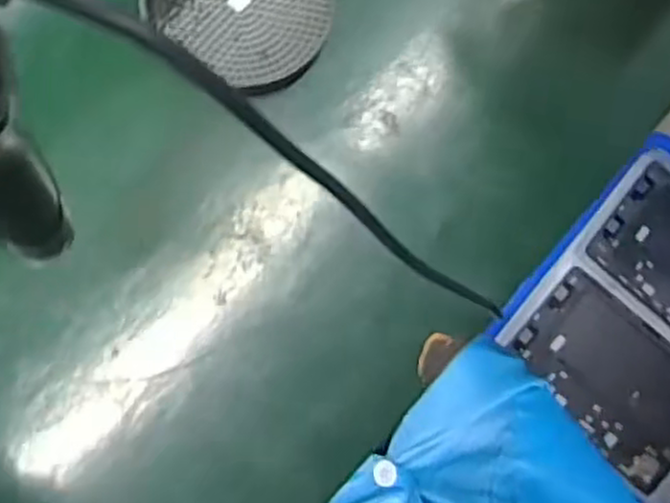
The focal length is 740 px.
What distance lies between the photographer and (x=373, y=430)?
1.484 feet

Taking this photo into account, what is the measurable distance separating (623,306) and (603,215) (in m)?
0.121

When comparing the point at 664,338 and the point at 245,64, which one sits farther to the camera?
the point at 664,338

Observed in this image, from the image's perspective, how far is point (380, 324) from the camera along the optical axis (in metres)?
0.446

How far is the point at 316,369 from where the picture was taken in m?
0.448

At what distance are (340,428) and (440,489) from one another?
0.152m

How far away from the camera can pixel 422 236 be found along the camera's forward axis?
0.451 meters

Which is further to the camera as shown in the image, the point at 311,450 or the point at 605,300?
the point at 605,300

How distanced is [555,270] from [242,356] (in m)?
0.616

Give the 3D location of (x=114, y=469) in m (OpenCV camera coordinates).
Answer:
(-0.124, 0.123, 0.432)

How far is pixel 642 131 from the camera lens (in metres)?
0.461

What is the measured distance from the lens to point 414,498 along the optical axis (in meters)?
0.565

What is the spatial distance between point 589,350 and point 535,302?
98mm

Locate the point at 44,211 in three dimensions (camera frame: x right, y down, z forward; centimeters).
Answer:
(-10.8, -1.5, 28.0)

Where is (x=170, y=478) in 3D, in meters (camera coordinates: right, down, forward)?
(-0.094, 0.129, 0.437)

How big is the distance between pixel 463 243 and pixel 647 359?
61.8cm

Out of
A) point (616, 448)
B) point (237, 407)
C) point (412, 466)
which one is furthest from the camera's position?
point (616, 448)

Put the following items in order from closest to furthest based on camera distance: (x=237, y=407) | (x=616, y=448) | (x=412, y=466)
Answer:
(x=237, y=407), (x=412, y=466), (x=616, y=448)

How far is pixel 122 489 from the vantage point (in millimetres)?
432

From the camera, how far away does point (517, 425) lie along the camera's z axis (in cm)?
60.3

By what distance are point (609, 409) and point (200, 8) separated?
2.493 ft

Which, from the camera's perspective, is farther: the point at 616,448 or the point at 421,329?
the point at 616,448

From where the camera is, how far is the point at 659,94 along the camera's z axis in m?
0.450
